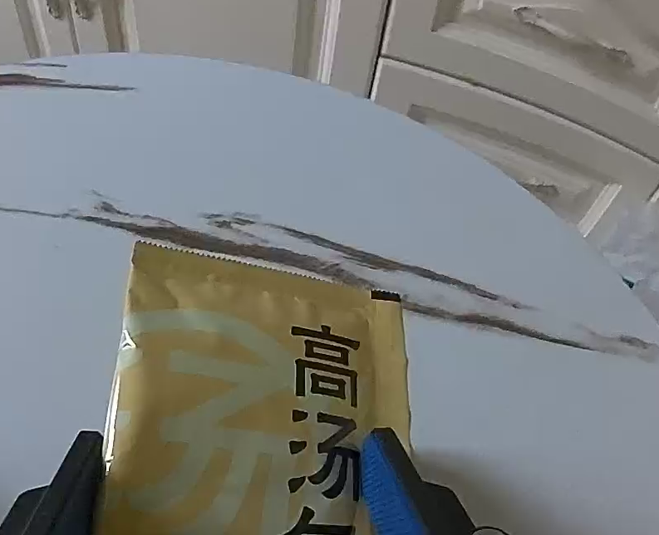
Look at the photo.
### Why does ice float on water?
Ice floats because it is less dense than liquid water.

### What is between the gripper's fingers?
A gold sachet with dark Chinese characters is between the gripper's fingers.

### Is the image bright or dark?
Fairly bright, slightly soft

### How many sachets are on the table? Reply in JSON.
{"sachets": 1}

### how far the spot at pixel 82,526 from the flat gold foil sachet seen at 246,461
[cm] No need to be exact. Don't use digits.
four centimetres

